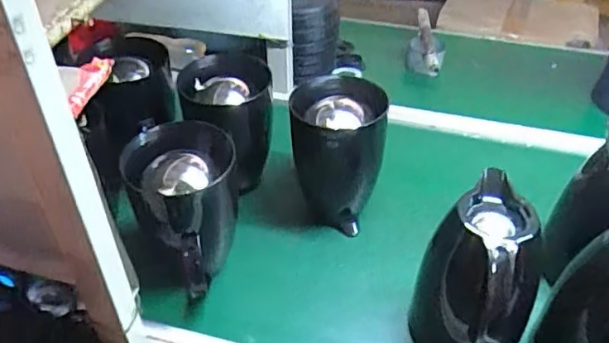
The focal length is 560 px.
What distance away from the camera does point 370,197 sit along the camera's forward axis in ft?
2.624

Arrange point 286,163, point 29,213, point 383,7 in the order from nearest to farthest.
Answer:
point 29,213, point 286,163, point 383,7

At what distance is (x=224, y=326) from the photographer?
0.685 metres

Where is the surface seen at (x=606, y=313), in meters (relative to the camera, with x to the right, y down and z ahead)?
(0.302, 0.142, 0.560)

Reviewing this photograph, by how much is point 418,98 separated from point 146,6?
0.584m

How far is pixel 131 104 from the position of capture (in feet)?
2.876

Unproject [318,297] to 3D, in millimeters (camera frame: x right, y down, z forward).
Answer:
(18, 161, 719)

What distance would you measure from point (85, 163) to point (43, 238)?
7.13 inches

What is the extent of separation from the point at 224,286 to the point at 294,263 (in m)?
0.097

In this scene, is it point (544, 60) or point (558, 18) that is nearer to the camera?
point (544, 60)

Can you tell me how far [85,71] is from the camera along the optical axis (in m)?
0.493

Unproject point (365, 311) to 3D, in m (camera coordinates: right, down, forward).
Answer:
(0.076, 0.174, 0.696)

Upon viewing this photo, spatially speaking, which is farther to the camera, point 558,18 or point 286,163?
point 558,18

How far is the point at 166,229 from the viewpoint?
691mm

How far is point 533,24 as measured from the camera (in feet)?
5.110

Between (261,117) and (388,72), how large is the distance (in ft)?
1.698

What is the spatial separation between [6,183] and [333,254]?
40.6 centimetres

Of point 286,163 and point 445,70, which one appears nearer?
point 286,163

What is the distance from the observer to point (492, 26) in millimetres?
1552

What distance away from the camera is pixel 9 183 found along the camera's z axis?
570mm

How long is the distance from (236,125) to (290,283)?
0.734 feet

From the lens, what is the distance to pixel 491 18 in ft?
5.138

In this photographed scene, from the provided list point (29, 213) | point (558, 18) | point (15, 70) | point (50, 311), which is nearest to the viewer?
point (15, 70)
